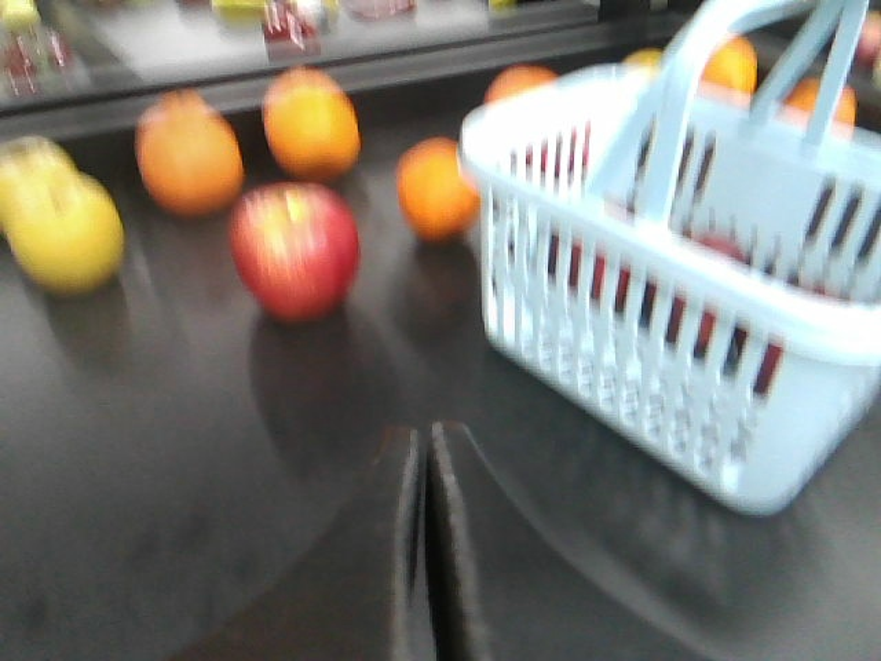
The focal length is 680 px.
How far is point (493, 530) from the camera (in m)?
0.083
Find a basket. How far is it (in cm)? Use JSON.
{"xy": [733, 365], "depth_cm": 34.1}
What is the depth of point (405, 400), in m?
0.451
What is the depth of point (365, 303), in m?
0.541
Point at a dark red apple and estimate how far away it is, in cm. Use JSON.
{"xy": [295, 230], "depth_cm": 47.9}
